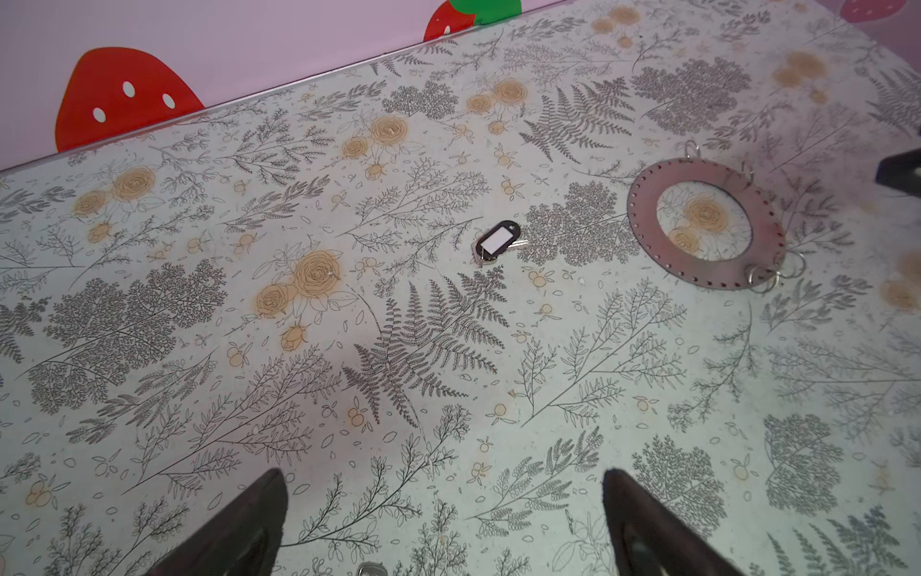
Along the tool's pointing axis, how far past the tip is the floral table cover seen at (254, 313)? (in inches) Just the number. 7.1
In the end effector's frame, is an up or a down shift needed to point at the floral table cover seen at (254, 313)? down
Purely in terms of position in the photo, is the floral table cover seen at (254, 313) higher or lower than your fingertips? higher
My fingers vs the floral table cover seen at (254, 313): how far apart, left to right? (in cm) 15.9 to the left
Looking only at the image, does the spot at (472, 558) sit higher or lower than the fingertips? lower
